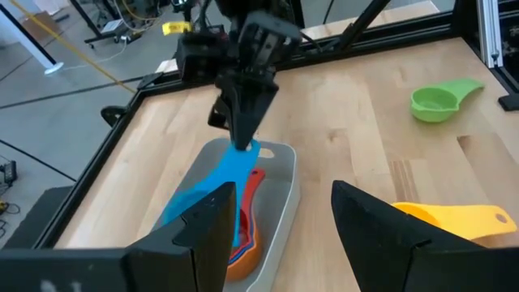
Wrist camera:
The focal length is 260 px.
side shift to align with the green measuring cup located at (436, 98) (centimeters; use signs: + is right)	+24.5
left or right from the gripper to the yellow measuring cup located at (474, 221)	right
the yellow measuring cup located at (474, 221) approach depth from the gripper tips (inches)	4.7
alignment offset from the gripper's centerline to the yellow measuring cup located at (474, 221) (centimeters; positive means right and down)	[+19.9, +10.0]
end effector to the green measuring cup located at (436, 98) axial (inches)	11.4
